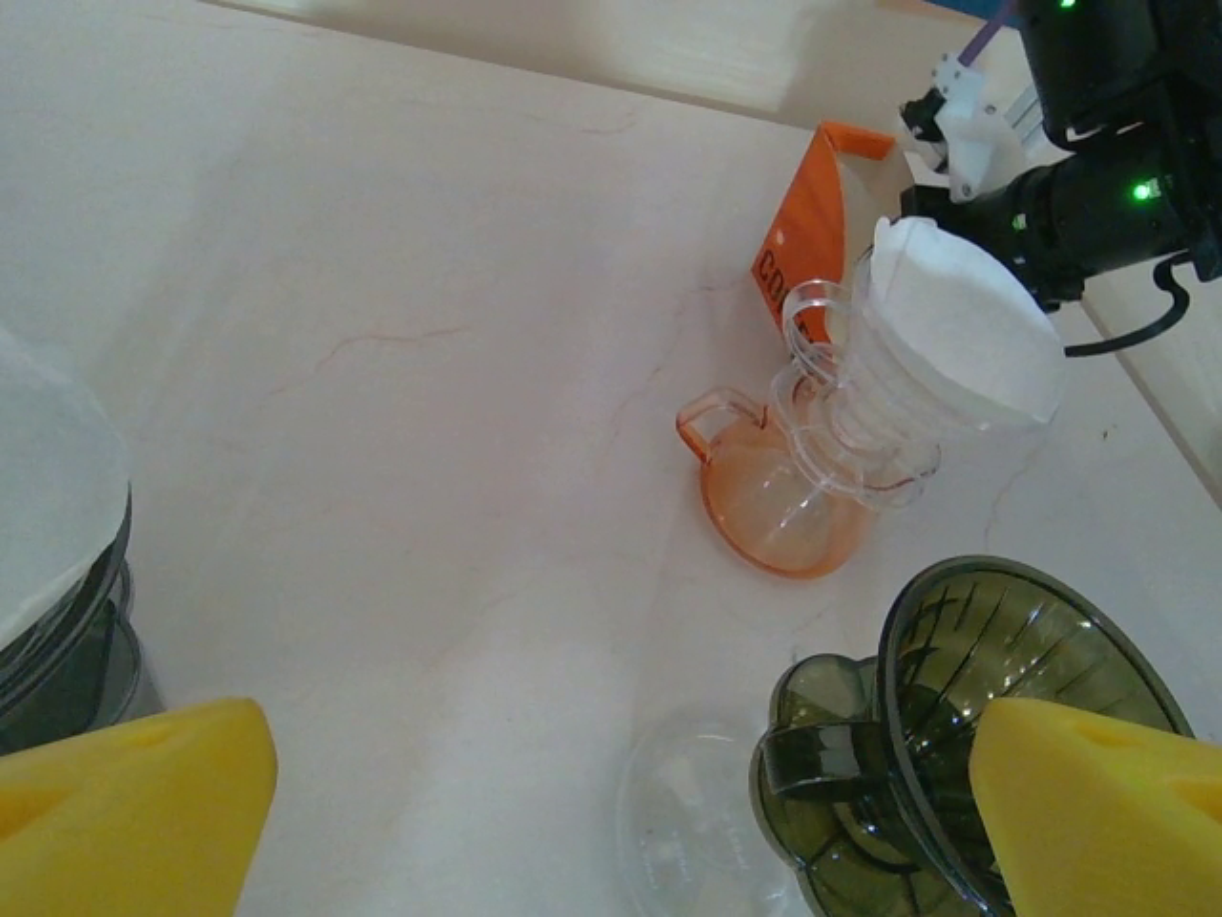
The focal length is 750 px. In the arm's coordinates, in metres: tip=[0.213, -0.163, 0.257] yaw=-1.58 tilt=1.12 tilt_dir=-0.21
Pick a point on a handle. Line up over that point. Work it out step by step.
Handle: at (829, 763)
Going straight down, the gripper lands at: (379, 910)
Offset right in the picture ≈ 0.084 m
Offset up in the picture ≈ 0.021 m
Picture right, in the arm's axes = (cos(yaw), sin(yaw)) = (cos(-1.58), sin(-1.58)) = (-0.009, -1.000)
Picture up, in the arm's axes = (-sin(yaw), cos(yaw)) = (1.000, -0.009)
Move = offset right × picture right + offset up × picture up = 0.084 × (-0.009, -1.000) + 0.021 × (1.000, -0.009) = (0.020, -0.084) m
Goal = tip + move = (0.213, -0.163) + (0.020, -0.084) = (0.233, -0.247) m
Distance to move = √(0.020² + (-0.084)²) = 0.086 m
Already lined up (within 0.02 m)? 0.086 ≥ 0.02, so no
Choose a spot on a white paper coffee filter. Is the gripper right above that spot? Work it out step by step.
White paper coffee filter: at (62, 449)
Going straight down, the gripper lands at: (379, 910)
Offset right in the picture ≈ -0.099 m
Offset up in the picture ≈ 0.065 m
Picture right, in the arm's axes = (cos(yaw), sin(yaw)) = (cos(-1.58), sin(-1.58)) = (-0.009, -1.000)
Picture up, in the arm's axes = (-sin(yaw), cos(yaw)) = (1.000, -0.009)
Move = offset right × picture right + offset up × picture up = -0.099 × (-0.009, -1.000) + 0.065 × (1.000, -0.009) = (0.066, 0.098) m
Goal = tip + move = (0.213, -0.163) + (0.066, 0.098) = (0.279, -0.065) m
Distance to move = √(0.066² + 0.098²) = 0.118 m
Lined up (within 0.02 m)? 0.118 ≥ 0.02, so no
